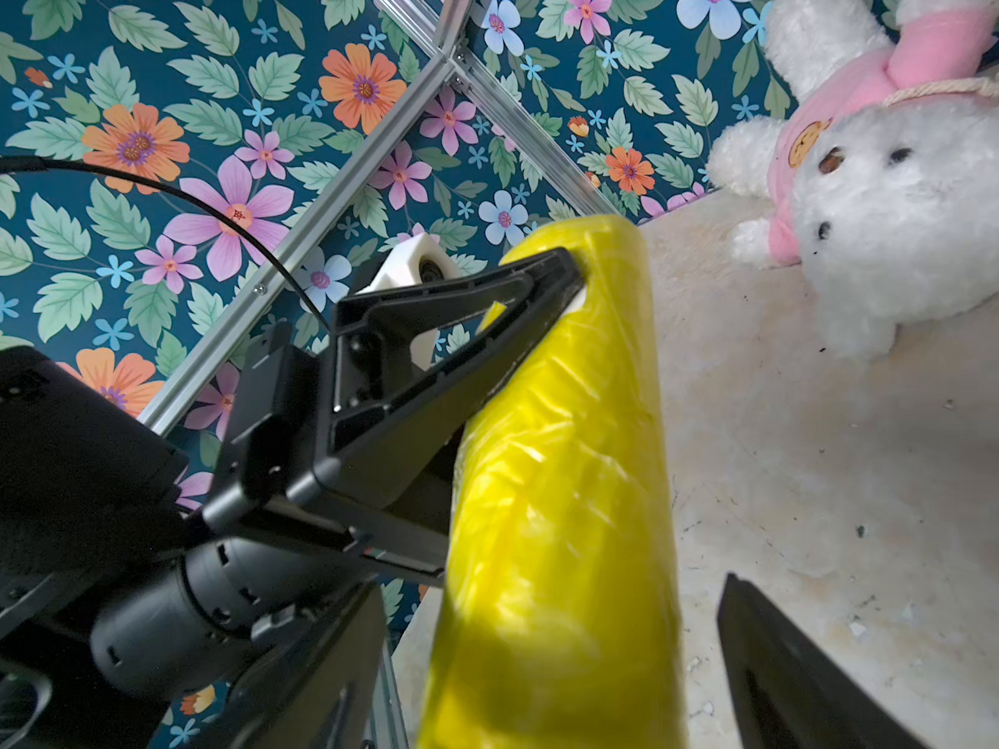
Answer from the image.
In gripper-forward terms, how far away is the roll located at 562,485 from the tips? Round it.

Around 0.01 m.

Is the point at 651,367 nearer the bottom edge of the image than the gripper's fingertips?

No.

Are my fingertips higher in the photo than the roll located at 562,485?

No.

